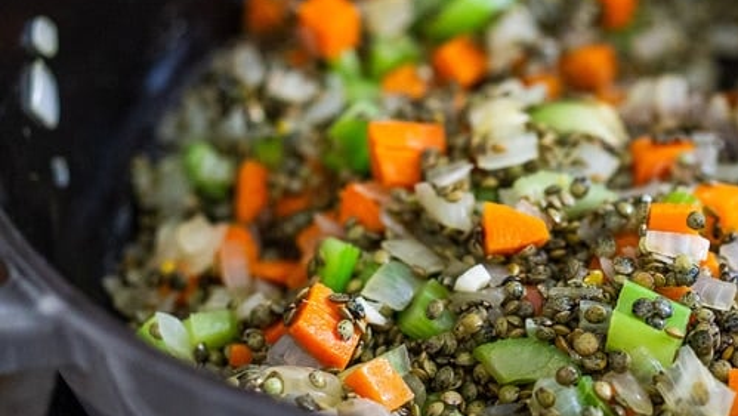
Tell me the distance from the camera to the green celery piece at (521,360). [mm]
Looking through the camera, the green celery piece at (521,360) is about 321 mm away.
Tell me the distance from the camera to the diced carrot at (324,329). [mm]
Looking through the camera, the diced carrot at (324,329) is about 327 mm away.
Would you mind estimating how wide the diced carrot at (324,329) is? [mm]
From the image, the width of the diced carrot at (324,329) is estimated at 11 mm.
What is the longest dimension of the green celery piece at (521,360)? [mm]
Measured along its longest side, the green celery piece at (521,360) is about 17 mm.
